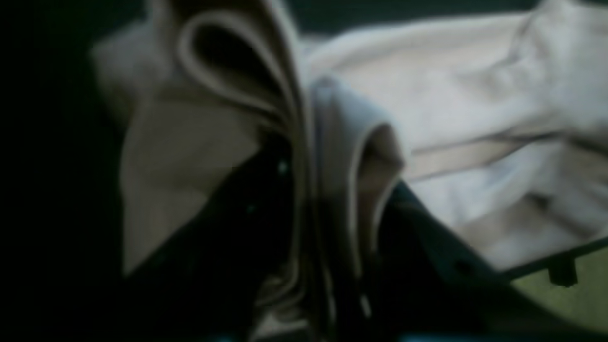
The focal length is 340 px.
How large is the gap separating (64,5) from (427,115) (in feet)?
0.70

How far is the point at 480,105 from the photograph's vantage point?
22.3cm

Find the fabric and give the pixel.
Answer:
(262, 90)

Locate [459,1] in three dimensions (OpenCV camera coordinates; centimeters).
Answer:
(10.8, -11.7, 22.3)

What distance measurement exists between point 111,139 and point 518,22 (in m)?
0.28

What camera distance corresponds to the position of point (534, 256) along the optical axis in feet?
0.81

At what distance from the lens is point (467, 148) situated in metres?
0.23

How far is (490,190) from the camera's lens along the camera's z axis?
228mm

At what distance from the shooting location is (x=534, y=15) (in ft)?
0.77

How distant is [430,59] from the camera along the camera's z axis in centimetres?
22.0

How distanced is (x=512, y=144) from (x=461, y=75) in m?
0.07

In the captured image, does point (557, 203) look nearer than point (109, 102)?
No

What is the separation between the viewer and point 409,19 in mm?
217

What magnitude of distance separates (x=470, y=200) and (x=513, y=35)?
0.12 metres

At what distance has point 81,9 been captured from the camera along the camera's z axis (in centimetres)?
17.8

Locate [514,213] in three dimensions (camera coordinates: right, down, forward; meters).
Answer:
(0.154, 0.031, 0.242)
